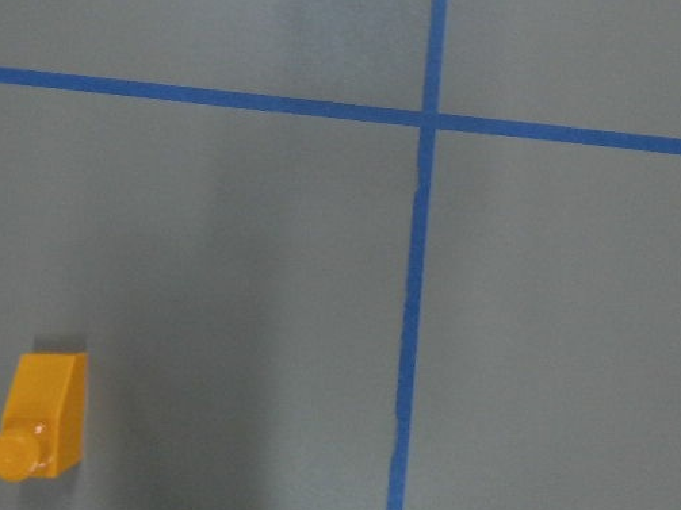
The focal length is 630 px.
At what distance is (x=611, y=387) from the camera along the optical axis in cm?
38.4

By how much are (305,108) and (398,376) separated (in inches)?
6.86

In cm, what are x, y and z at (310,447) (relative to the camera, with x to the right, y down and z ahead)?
(-1.8, 11.4, 37.5)

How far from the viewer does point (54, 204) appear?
1.242 ft

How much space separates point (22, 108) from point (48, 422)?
0.628 ft

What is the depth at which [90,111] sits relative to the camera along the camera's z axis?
0.38 meters

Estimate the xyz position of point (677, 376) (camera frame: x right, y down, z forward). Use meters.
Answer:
(0.204, 0.074, 0.386)

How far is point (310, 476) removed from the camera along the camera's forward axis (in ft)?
1.23

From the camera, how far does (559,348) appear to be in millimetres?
384

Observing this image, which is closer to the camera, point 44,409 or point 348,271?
point 44,409

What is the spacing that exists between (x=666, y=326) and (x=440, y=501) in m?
0.17

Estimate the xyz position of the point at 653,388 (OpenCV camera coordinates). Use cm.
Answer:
(18.8, 8.1, 38.5)

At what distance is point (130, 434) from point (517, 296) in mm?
247

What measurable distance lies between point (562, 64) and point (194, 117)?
23.4 centimetres

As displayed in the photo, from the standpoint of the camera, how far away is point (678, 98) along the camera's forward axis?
1.302ft

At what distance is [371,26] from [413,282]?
0.16 m

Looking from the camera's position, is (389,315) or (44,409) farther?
(389,315)

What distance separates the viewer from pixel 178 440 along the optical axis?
37.3 centimetres

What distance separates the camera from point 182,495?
14.60 inches

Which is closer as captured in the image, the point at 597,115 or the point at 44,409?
the point at 44,409

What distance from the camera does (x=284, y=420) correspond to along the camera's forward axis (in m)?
0.38
